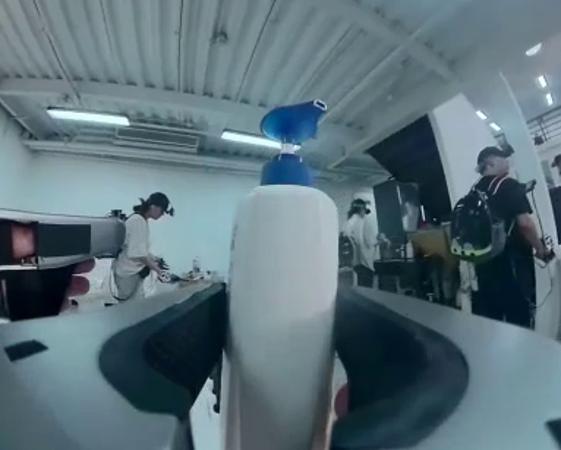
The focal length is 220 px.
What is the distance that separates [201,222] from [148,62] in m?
2.546

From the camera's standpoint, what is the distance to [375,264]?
2463 mm

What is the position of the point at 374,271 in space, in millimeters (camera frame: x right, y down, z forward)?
(1074, 569, 2478)

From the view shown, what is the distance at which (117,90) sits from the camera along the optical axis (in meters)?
1.901

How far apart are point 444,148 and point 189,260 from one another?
13.119ft

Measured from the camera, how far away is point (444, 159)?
217.2cm

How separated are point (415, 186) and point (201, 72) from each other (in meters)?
3.409

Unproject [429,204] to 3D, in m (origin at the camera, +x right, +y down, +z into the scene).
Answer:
(2.552, -0.260, 3.342)

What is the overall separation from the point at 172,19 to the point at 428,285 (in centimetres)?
365.6

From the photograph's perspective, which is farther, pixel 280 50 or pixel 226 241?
pixel 226 241

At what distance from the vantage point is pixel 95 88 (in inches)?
70.77

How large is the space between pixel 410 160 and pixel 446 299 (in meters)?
2.272

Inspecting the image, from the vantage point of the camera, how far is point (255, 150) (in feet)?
12.863

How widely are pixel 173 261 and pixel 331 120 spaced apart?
333.4cm

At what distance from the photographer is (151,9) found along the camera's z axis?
3.619 ft

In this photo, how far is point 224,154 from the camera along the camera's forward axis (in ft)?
12.850

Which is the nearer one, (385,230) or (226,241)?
(385,230)

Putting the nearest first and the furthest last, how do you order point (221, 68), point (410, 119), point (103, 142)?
point (221, 68) → point (410, 119) → point (103, 142)

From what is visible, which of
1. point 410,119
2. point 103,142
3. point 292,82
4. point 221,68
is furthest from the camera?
point 103,142

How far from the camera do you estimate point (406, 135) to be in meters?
2.989

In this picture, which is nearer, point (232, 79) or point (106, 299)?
point (232, 79)

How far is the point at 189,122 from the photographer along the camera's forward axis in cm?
288.1

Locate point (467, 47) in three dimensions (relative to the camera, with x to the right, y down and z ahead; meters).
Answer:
(1.979, -1.720, 1.369)
